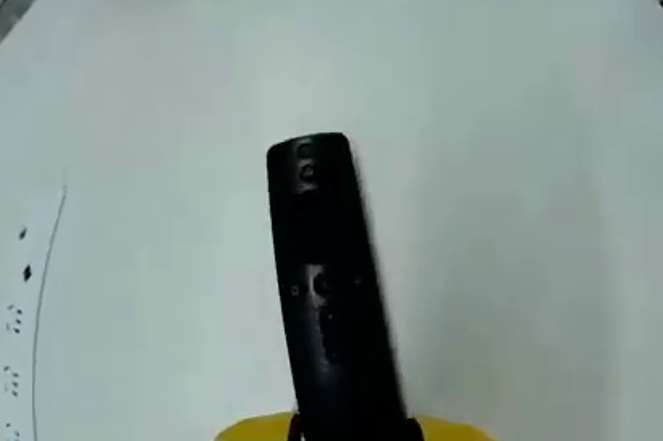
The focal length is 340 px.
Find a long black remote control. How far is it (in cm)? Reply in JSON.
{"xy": [325, 315], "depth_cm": 11.2}
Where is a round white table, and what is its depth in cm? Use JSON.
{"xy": [553, 154], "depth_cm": 16.0}
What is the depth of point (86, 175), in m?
0.166
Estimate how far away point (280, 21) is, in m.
0.194
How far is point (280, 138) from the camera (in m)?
0.165
